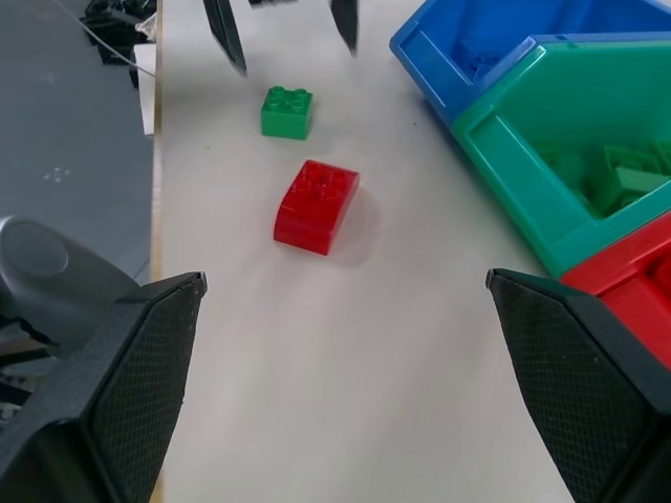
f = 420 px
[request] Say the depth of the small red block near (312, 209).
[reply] 0.212 m
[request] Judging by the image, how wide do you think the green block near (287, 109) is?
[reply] 0.031 m
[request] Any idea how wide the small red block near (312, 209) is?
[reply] 0.032 m
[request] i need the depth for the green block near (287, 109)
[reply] 0.273 m
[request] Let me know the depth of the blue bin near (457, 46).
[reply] 0.329 m
